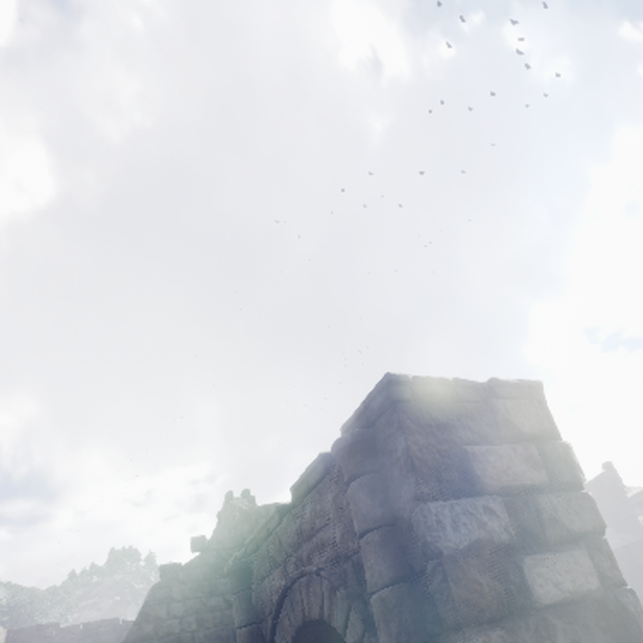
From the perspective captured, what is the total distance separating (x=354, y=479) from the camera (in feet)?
20.7

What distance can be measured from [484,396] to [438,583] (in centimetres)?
258

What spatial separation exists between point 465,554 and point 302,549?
12.2 ft

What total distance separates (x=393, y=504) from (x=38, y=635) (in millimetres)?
31599

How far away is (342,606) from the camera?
6.81 metres

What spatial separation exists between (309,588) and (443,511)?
11.6 ft

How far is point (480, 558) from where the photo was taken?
17.0 ft

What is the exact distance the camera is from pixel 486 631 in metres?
4.78

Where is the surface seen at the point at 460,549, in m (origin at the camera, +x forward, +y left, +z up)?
(5.15, -1.41, -2.38)

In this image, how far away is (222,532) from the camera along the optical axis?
782 inches

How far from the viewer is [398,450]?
5.96 m

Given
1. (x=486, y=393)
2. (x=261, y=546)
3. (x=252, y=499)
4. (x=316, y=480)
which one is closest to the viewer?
(x=486, y=393)

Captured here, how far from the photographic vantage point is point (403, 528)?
18.7 ft

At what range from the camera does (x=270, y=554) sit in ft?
31.0

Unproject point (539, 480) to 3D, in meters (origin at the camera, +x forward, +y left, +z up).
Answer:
(6.14, -2.63, -2.00)

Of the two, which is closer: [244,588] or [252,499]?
[244,588]

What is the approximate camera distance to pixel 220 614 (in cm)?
1423

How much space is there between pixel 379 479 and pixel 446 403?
4.01 ft

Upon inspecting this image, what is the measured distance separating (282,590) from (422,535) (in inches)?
170

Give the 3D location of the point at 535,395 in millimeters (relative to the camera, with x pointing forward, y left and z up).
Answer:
(7148, -2951, -1113)

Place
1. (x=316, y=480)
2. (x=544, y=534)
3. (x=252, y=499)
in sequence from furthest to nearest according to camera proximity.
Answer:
(x=252, y=499)
(x=316, y=480)
(x=544, y=534)

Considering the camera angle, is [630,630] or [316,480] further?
[316,480]

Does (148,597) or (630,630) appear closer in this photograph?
(630,630)
